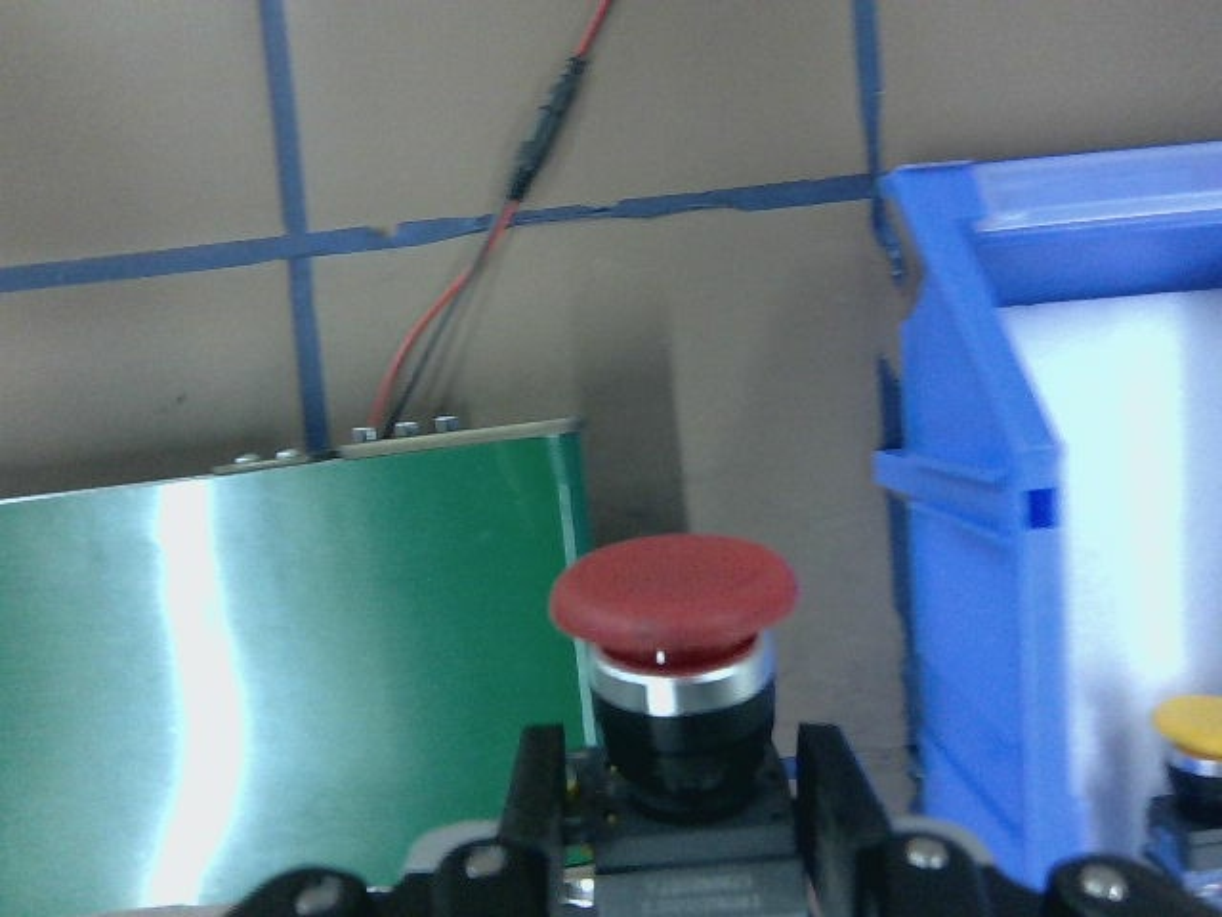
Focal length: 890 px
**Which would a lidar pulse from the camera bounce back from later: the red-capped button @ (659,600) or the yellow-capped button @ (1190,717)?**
the yellow-capped button

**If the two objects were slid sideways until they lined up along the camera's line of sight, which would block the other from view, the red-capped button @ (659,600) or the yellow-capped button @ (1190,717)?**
the red-capped button

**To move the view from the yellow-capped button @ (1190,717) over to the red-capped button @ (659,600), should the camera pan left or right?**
left

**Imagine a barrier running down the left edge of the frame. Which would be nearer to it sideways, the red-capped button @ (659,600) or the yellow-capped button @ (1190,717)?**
the red-capped button

